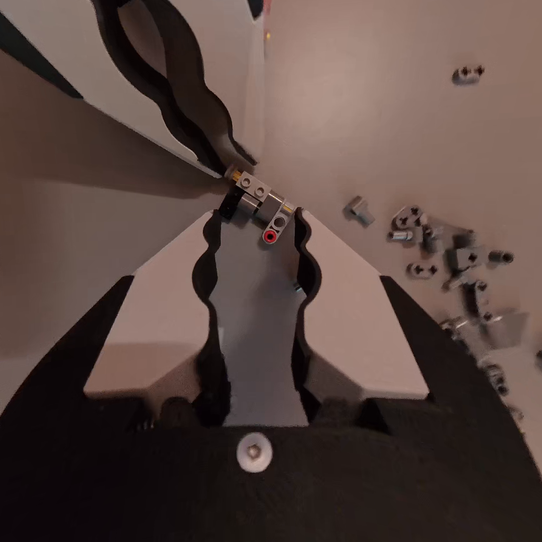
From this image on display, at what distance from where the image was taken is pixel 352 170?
6.23 inches

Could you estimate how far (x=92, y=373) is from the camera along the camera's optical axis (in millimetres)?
66

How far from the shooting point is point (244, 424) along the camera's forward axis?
169 millimetres

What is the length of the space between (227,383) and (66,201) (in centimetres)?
12.4

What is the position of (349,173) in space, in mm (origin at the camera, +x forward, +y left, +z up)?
(158, -41, 52)

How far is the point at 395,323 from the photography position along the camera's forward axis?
0.266 feet

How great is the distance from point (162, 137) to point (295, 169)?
0.229ft

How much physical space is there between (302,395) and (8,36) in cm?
18.6

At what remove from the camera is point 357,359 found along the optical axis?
0.236 ft

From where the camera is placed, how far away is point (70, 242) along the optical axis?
0.487 ft

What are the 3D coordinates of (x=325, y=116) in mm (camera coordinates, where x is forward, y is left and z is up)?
(153, -28, 81)

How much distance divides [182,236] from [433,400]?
8.6 centimetres

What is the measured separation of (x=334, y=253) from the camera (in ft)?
0.341

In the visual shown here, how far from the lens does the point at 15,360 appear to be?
0.153m

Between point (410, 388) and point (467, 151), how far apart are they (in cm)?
15.2

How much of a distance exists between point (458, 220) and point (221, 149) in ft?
0.436

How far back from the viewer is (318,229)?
11.5cm

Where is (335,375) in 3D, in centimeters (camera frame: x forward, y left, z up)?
(7.0, -1.4, -2.2)
